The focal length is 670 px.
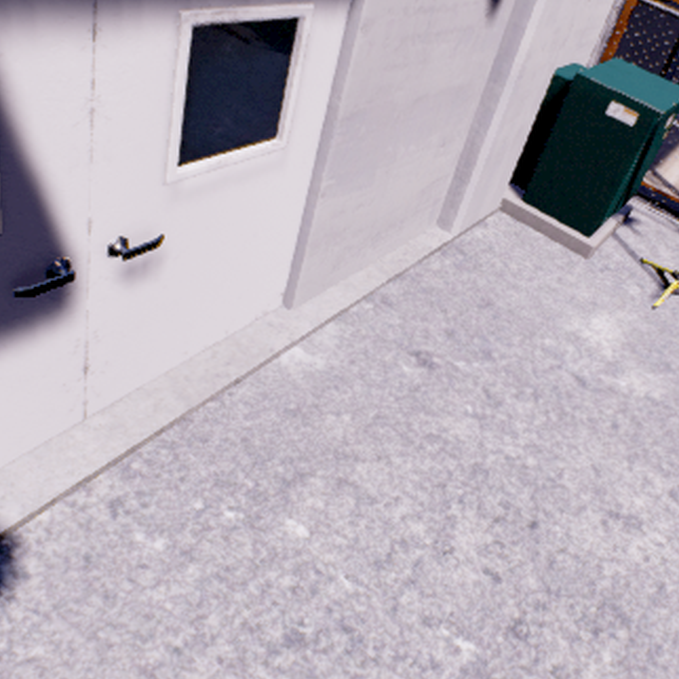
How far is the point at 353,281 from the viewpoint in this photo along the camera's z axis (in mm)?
5164

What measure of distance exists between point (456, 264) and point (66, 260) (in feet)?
11.6

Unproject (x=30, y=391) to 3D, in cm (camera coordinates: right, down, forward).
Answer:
(-136, 21, 332)

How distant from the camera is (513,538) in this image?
3.78 m

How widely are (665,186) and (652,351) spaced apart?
3.40 metres

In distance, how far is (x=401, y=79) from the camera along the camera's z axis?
411 cm

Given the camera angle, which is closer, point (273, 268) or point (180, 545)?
point (180, 545)

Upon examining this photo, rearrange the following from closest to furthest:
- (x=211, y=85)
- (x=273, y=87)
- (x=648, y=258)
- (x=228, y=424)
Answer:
(x=211, y=85) → (x=273, y=87) → (x=228, y=424) → (x=648, y=258)

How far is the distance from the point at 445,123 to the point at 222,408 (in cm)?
269

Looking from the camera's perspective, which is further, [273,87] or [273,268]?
[273,268]

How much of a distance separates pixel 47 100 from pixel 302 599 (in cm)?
237

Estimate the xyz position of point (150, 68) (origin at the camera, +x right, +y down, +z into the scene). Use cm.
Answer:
(-73, -109, 272)

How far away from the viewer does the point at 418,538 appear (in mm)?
3673

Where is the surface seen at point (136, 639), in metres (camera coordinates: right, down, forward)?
(-0.80, 1.22, 3.08)

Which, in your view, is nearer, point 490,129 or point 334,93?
point 334,93

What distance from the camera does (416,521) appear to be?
3.75 metres

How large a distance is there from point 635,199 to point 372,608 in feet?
21.1

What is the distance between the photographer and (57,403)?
11.6ft

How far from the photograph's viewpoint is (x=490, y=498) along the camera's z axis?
396 cm

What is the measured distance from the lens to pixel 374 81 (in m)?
3.88

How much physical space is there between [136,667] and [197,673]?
0.24 m

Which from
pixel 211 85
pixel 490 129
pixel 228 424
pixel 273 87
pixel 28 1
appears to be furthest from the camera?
pixel 490 129

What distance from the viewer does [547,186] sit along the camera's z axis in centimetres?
640
